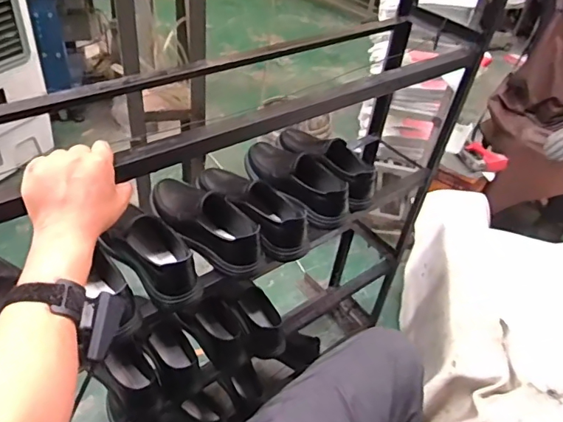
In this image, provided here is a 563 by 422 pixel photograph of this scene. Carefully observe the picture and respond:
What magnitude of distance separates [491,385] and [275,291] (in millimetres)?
803

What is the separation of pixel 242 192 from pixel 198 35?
0.636 m

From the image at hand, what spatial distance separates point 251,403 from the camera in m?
1.260

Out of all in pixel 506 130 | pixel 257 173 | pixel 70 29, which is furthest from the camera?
pixel 70 29

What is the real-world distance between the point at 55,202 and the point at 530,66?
80.13 inches

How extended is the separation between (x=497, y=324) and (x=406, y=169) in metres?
0.709

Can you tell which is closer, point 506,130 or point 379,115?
point 379,115

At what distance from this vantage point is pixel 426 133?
175.3cm

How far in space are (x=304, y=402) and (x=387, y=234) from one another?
1.247 metres

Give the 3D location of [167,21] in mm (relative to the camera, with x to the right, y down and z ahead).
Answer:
(-508, -839, 2116)

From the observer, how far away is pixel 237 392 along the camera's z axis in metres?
1.259

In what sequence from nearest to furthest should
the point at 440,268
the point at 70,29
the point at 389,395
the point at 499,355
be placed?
the point at 389,395, the point at 499,355, the point at 440,268, the point at 70,29

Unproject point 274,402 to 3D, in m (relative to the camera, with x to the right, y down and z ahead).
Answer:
(-0.010, 0.256, 0.645)

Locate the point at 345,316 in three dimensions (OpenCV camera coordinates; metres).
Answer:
(0.216, 0.355, 1.639)

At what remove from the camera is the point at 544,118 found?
6.648ft

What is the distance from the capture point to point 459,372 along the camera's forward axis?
1.165 m

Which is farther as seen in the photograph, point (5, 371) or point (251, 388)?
point (251, 388)

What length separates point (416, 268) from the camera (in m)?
1.744

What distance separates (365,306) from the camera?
1.751 m

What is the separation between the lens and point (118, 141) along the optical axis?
8.024 ft

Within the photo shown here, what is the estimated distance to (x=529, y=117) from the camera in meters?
2.043

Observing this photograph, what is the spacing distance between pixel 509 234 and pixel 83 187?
5.551 feet
